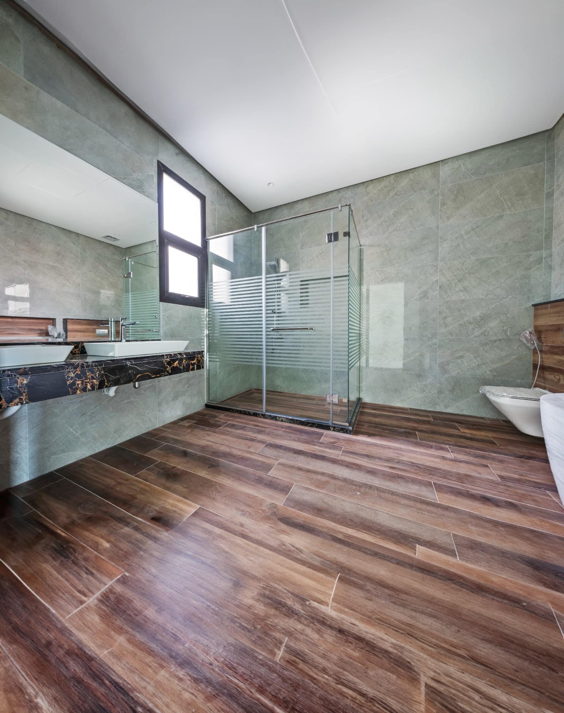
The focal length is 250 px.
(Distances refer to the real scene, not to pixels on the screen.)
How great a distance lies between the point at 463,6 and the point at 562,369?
2328mm

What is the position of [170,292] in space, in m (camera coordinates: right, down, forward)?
(-1.00, -0.57, 2.22)

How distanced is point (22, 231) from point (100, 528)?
5.15 ft

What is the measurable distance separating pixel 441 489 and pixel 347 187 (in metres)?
3.09

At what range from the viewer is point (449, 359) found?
2521 mm

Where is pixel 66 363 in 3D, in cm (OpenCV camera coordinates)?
(-92, 3, 106)

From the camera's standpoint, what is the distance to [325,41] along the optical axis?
146cm

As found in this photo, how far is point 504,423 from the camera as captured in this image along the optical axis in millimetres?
2240

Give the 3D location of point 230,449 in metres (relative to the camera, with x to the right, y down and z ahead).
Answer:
(-0.36, 0.66, 1.76)

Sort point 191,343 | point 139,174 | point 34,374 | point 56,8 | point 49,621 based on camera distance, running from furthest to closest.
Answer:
point 191,343
point 139,174
point 56,8
point 34,374
point 49,621

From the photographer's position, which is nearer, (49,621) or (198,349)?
(49,621)

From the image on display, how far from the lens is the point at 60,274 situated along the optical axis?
1.46 m

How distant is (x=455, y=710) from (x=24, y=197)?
258cm

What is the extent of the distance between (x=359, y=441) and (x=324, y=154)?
8.57 feet

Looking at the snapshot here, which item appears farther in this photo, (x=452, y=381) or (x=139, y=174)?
(x=452, y=381)

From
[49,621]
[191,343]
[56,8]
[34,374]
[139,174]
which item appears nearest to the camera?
[49,621]

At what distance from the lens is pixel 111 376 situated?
1221 mm

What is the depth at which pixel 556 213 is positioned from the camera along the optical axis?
2078mm

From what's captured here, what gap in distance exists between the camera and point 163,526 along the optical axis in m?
1.08

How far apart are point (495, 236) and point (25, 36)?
358cm

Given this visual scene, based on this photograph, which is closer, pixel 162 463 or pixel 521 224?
pixel 162 463

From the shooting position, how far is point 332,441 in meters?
1.91

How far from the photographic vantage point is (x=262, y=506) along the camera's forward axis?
1193 mm
